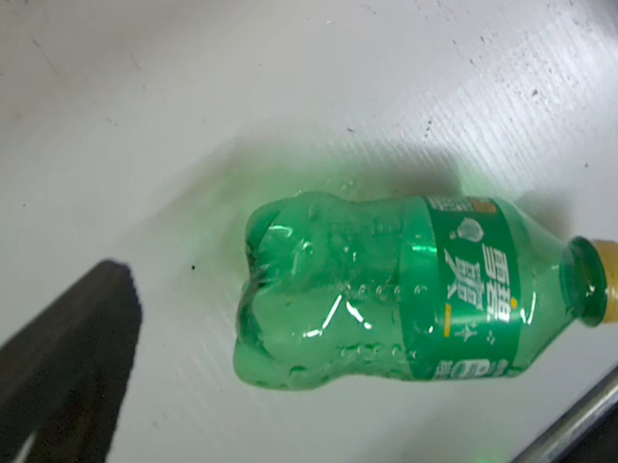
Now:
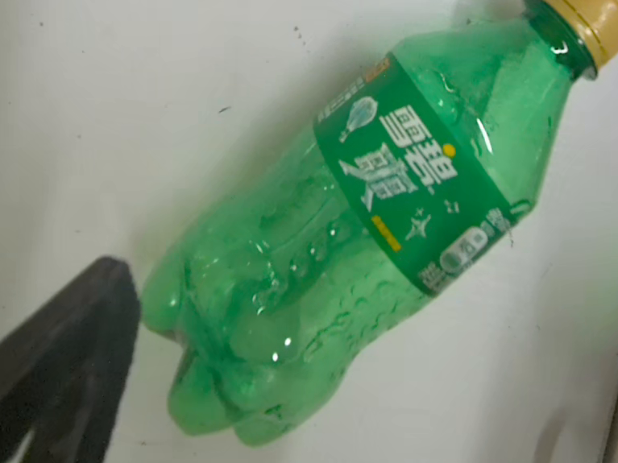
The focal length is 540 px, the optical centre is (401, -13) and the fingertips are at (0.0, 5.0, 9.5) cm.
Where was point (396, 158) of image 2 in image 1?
[481, 280]
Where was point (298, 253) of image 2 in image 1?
[377, 281]
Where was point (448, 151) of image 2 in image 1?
[512, 303]
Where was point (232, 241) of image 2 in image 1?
[333, 234]
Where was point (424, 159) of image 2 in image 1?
[496, 295]
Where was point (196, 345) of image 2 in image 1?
[271, 279]
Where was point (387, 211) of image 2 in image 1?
[456, 307]
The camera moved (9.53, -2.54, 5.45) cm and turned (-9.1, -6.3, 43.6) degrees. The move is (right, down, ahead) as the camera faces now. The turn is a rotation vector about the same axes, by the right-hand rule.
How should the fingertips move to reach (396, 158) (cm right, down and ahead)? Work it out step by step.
Same point in image 1: (481, 280)
Lens distortion: small
Corrected for the turn = (481, 280) rotated by (9.1, 6.3, -43.6) degrees = (680, 42)
Shift in x = 680 - 396 = 284 px
Pixels from centre = 680 - 401 = 279 px
Depth = (focal length × move right - pixels from centre × move ahead) / shift = (540 × 9.53 - 279 × 5.45) / 284 = (5146.2 - 1520.55) / 284 = 3625.65 / 284 = 12.8 cm
Right of the camera ≈ -0.1 cm
Down from the camera ≈ 3.8 cm
From the fingertips = (right, down, depth) - fingertips = (-0.1, 3.8, 12.8) - (0.0, 5.0, 9.5) = (-0.1, -1.2, 3.3) cm
Between the fingers? no
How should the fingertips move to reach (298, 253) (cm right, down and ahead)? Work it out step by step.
Same point in image 1: (377, 281)
Lens distortion: small
Corrected for the turn = (377, 281) rotated by (9.1, 6.3, -43.6) degrees = (601, 109)
Shift in x = 601 - 298 = 303 px
Pixels from centre = 601 - 401 = 200 px
Depth = (focal length × move right - pixels from centre × move ahead) / shift = (540 × 9.53 - 200 × 5.45) / 303 = (5146.2 - 1090) / 303 = 4056.2 / 303 = 13.4 cm
Right of the camera ≈ -2.6 cm
Down from the camera ≈ 6.2 cm
From the fingertips = (right, down, depth) - fingertips = (-2.6, 6.2, 13.4) - (0.0, 5.0, 9.5) = (-2.6, 1.2, 3.9) cm
Between the fingers? no
